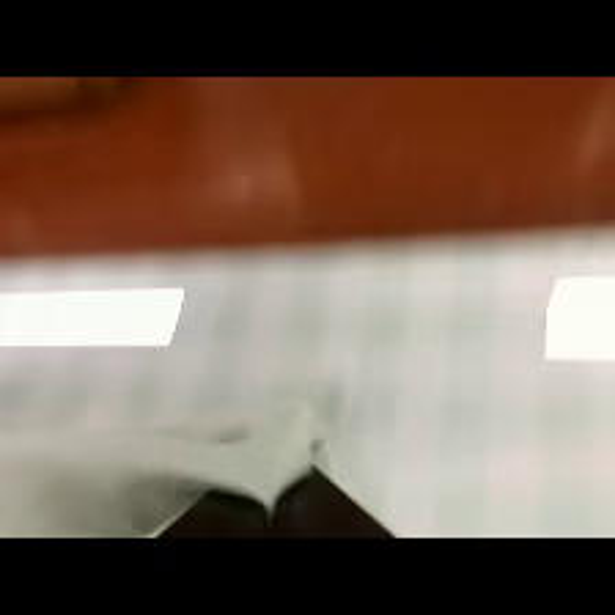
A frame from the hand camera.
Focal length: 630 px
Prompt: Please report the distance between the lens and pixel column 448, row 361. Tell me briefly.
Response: Roughly 57.8 cm from the viewpoint.

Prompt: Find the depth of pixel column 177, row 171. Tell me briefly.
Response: 69.5 cm or so.

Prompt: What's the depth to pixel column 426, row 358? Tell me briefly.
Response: About 58.4 cm.

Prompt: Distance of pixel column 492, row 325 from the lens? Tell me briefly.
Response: 58.3 cm, roughly.

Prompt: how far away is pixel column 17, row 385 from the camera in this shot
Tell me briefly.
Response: 68.6 cm.

